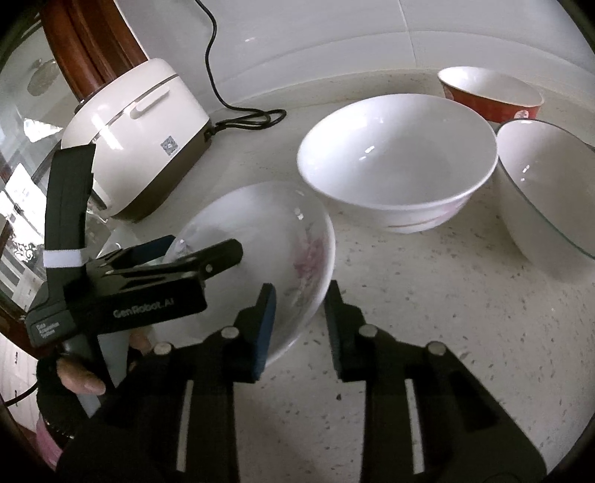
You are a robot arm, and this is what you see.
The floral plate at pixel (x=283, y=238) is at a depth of 17 centimeters.
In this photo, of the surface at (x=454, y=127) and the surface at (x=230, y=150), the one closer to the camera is the surface at (x=454, y=127).
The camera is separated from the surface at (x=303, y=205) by 17 centimeters.
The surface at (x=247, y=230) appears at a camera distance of 19 centimeters.
